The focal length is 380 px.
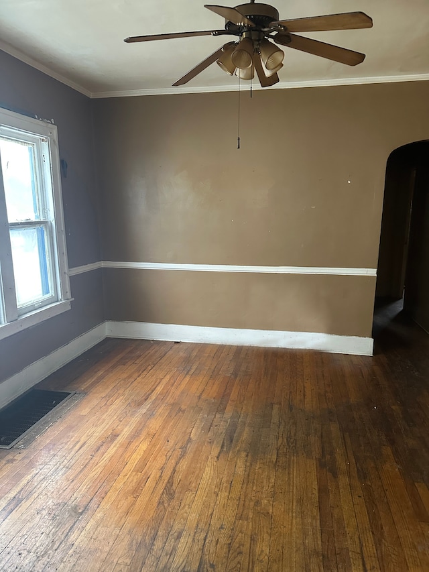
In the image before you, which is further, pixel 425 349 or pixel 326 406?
pixel 425 349

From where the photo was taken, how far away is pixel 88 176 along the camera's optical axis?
4.04m

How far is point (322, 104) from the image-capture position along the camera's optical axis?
3.63 metres

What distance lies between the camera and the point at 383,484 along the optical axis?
2098 mm

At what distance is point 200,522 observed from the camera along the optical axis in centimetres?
186

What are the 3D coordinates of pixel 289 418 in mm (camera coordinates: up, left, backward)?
(-957, -541, -2752)

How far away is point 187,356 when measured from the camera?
3889mm

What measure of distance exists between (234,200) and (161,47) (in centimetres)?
155

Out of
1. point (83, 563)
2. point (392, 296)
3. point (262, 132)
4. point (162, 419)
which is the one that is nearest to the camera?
point (83, 563)

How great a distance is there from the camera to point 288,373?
11.5 feet

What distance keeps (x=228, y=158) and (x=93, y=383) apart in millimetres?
2528

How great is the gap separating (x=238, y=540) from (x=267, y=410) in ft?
3.82

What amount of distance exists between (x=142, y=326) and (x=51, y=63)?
2680 millimetres

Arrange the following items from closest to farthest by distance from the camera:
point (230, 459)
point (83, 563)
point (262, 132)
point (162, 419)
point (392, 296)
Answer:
point (83, 563)
point (230, 459)
point (162, 419)
point (262, 132)
point (392, 296)

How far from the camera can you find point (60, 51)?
2.89 m

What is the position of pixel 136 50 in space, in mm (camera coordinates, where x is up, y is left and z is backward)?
(1790, 594, -2891)

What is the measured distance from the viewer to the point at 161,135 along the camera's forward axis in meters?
3.97

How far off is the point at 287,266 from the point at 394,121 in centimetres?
167

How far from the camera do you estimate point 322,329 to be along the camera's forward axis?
400cm

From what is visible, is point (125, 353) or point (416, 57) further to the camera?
point (125, 353)

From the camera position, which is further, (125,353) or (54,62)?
(125,353)

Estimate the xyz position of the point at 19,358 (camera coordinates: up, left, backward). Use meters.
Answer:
(-0.58, 1.58, -3.06)

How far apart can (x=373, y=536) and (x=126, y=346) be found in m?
2.99
